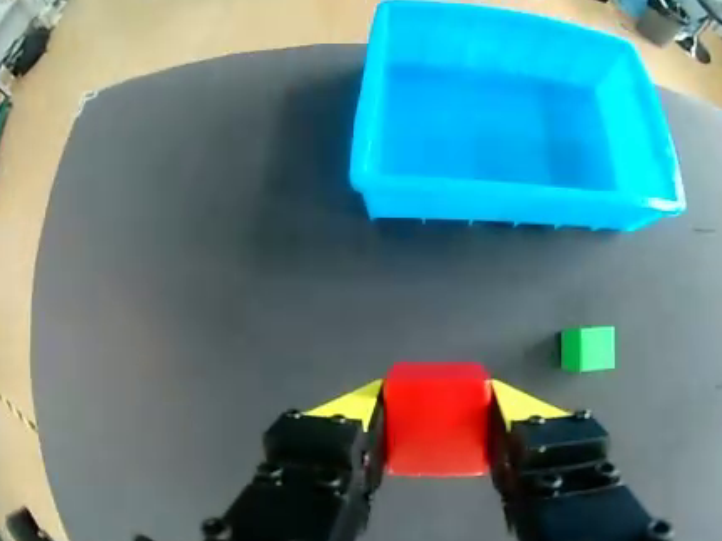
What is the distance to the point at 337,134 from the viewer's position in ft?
0.91

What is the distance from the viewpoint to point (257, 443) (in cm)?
23.0

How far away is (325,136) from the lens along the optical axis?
27.7 centimetres

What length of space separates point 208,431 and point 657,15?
2.13 meters

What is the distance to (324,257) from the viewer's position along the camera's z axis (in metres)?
0.26

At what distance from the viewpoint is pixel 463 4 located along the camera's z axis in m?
0.21

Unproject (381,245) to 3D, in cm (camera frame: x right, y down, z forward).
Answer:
(1.4, -1.8, 25.3)

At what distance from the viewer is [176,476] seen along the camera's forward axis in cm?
22.7

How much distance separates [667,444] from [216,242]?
0.42 meters

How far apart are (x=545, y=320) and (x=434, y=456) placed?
175mm

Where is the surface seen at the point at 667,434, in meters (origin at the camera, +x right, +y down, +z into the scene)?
(0.250, 0.151, 0.191)

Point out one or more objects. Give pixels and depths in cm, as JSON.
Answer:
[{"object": "red cube", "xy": [438, 432], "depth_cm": 9.6}]

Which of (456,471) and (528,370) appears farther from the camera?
(528,370)

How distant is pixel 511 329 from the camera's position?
0.23 meters

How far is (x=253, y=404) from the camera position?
0.779ft

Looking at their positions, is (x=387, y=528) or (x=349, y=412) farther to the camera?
(x=387, y=528)

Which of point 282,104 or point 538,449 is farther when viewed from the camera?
point 282,104

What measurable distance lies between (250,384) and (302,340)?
53 mm
